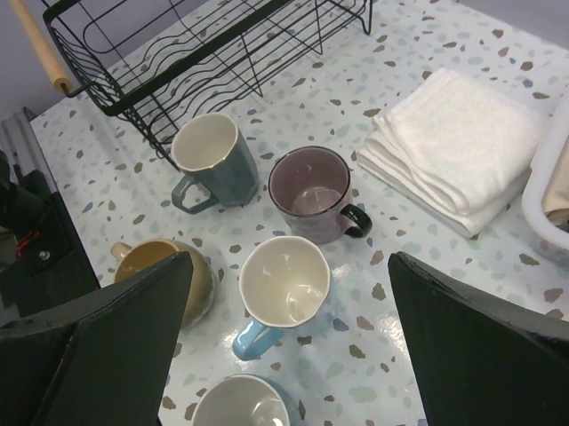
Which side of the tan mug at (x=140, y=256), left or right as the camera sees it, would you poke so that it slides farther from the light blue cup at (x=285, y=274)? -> Right.
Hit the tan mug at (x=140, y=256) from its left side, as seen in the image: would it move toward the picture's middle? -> Yes.
